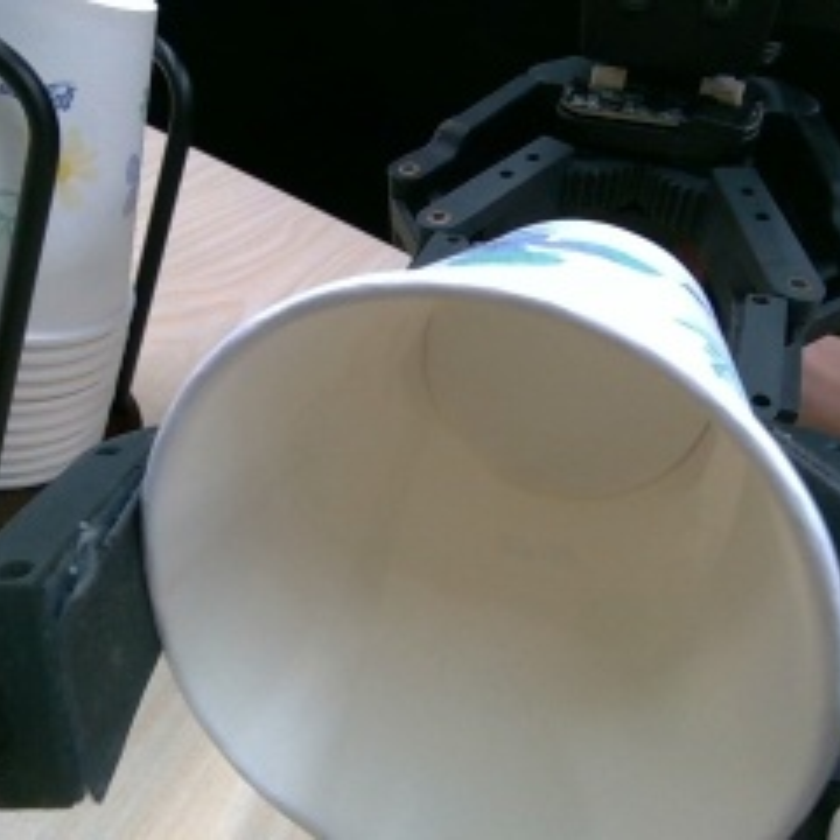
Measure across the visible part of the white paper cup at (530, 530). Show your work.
Actual size ≈ 6.4 cm
Opposite edges: (148, 530), (824, 530)
Size in pixels = 824 - 148 = 676 px
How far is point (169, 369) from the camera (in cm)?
31.8
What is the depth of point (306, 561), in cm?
9.6
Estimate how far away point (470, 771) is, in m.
0.088
